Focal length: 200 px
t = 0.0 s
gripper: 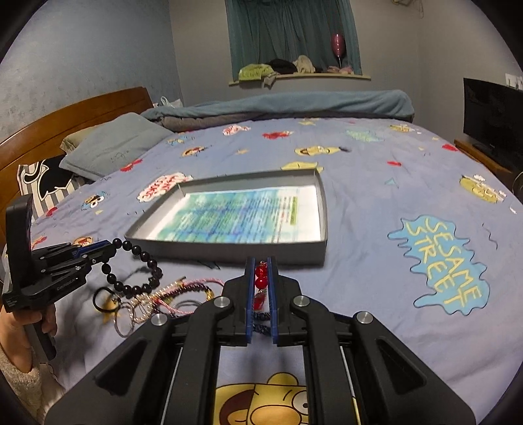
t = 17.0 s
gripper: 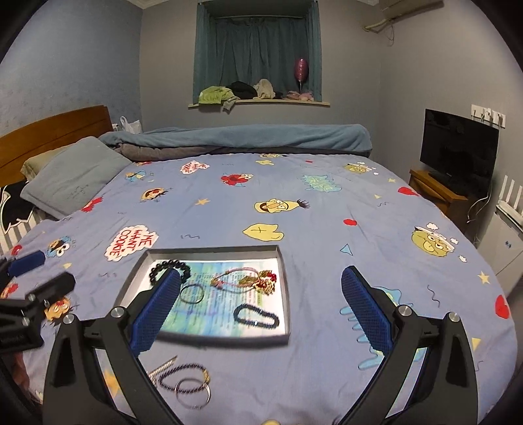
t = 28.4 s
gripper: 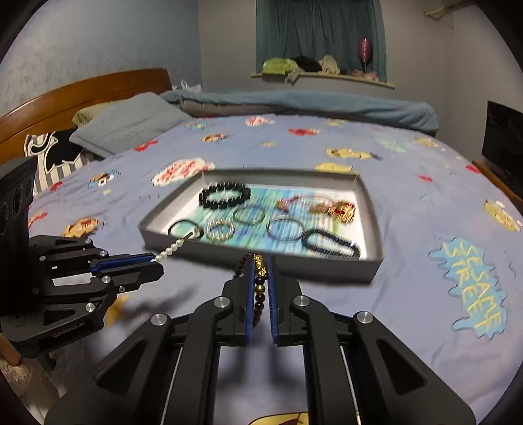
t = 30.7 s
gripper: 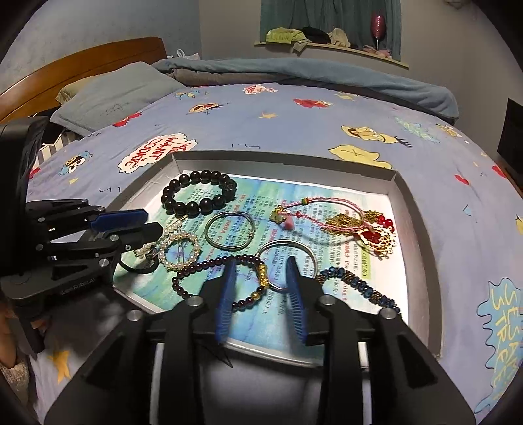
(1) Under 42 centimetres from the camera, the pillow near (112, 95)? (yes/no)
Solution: no
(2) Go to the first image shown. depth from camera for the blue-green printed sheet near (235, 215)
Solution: Looks like 32.8 centimetres.
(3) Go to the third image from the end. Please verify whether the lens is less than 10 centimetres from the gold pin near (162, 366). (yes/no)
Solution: no
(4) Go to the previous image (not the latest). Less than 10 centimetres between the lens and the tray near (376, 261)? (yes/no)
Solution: no
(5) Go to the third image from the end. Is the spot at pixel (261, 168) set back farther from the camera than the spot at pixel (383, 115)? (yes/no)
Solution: no
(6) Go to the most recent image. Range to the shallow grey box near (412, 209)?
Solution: The camera is 14.4 centimetres from the shallow grey box near (412, 209).
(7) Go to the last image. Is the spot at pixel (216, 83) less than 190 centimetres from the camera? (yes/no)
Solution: yes
